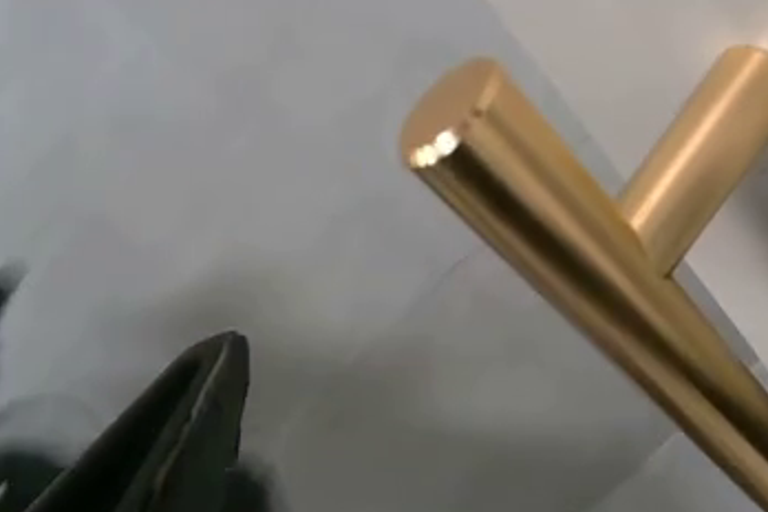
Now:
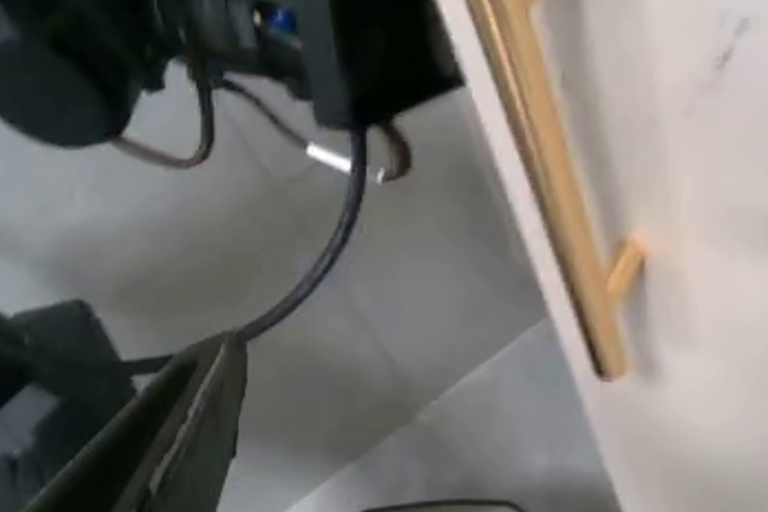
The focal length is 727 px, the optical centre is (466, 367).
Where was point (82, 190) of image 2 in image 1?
[284, 307]
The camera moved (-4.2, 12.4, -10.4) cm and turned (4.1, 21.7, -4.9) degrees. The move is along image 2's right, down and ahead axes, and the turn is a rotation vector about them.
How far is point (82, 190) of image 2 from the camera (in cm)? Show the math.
Match in image 1: (284, 307)
Lens distortion: small
Corrected for the turn = (284, 307) rotated by (-4.1, -21.7, 4.9) degrees = (-50, 322)
Shift in x = -50 - 82 = -132 px
Pixels from centre = -50 - 466 = -516 px
Depth = (focal length · move right - pixels from centre · move ahead) / shift = (727 · (-4.2) - (-516) · (-10.4)) / (-132) = (-3053.4 - 5366.4) / (-132) = -8419.8 / (-132) = 63.8 cm
